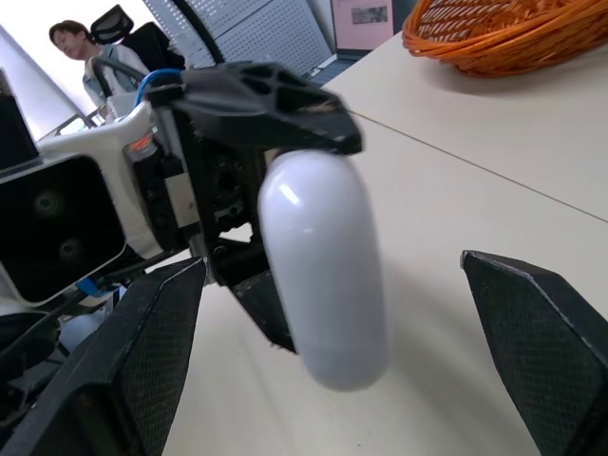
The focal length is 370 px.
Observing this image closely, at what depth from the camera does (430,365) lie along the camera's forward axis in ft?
0.746

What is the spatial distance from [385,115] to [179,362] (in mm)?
440

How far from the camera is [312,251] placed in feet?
0.224

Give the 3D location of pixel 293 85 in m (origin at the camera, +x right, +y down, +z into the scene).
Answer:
(-0.003, -0.034, 0.088)

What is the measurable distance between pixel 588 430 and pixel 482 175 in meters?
0.288

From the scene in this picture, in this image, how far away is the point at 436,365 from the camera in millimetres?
225

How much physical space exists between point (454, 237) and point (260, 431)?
0.199 metres

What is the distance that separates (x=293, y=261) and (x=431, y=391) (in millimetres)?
187

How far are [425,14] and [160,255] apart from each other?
48.7 centimetres

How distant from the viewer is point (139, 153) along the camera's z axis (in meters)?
0.134

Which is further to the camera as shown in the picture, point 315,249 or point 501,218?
point 501,218

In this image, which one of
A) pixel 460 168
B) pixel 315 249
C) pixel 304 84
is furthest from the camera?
pixel 460 168

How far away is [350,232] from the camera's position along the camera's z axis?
68mm

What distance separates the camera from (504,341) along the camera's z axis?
0.082 m

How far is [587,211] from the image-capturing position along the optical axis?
0.806 ft

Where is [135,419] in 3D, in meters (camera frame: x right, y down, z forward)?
(-0.029, 0.032, 0.062)

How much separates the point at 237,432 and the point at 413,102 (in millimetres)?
397

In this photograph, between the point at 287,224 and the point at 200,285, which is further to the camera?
the point at 200,285

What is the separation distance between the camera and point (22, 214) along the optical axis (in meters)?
0.115

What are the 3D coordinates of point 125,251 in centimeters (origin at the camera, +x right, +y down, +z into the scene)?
(-7.4, 0.9, 15.3)

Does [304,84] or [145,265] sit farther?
[145,265]

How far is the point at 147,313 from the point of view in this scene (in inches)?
2.63

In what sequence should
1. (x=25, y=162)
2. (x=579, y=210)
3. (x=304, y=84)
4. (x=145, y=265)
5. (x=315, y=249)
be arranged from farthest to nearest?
(x=579, y=210) → (x=145, y=265) → (x=25, y=162) → (x=304, y=84) → (x=315, y=249)
